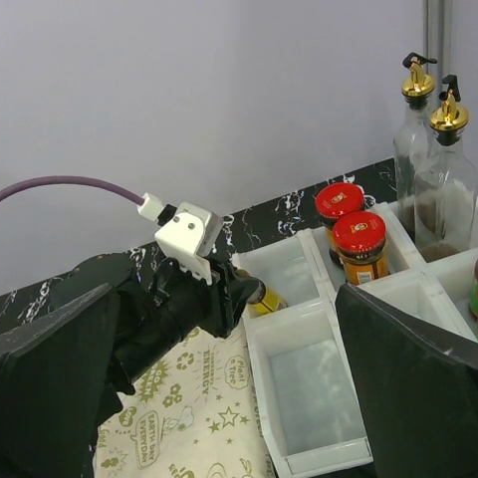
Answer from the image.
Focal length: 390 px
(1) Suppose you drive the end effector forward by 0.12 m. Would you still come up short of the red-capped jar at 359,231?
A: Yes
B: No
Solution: A
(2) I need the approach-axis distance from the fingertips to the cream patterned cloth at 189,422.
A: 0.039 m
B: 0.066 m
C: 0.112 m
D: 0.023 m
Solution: B
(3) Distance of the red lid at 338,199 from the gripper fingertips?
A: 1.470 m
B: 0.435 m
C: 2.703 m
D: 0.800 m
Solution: B
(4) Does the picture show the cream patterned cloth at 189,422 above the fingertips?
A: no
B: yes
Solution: A
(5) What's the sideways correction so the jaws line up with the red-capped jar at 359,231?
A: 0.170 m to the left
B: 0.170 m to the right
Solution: B
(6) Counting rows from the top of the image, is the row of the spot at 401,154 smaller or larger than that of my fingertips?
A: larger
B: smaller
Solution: B
